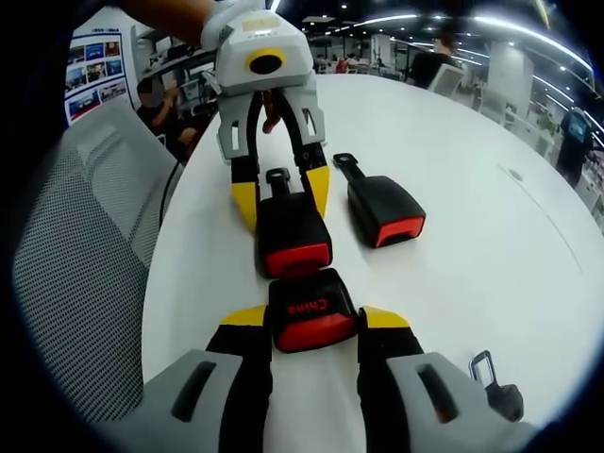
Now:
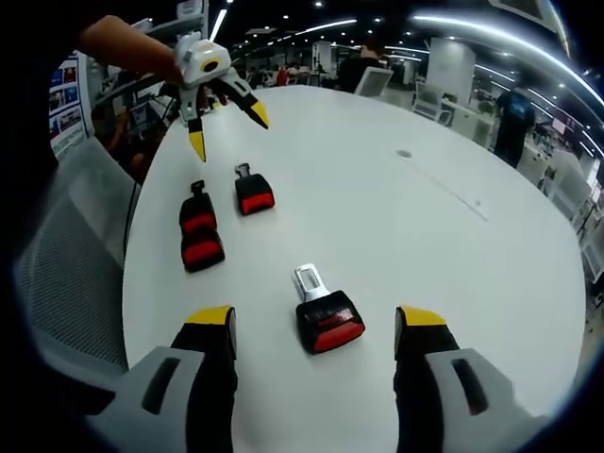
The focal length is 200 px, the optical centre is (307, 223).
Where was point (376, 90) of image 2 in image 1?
[448, 89]
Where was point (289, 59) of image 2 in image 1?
[347, 51]
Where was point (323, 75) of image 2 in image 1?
[383, 68]
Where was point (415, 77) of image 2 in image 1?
[473, 82]
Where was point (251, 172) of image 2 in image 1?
[364, 168]
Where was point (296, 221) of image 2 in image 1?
[458, 268]
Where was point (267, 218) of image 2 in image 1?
[417, 258]
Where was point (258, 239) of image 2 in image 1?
[412, 299]
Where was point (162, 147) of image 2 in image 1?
[218, 122]
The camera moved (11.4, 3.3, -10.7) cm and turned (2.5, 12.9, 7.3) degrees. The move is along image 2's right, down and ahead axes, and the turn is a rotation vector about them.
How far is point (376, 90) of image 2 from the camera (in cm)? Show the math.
In image 1: (448, 89)
Lens distortion: too large to triangulate
Depth ≈ 125.1 cm
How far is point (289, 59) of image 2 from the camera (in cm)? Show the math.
In image 1: (347, 51)
Lens distortion: too large to triangulate
Depth ≈ 424.4 cm
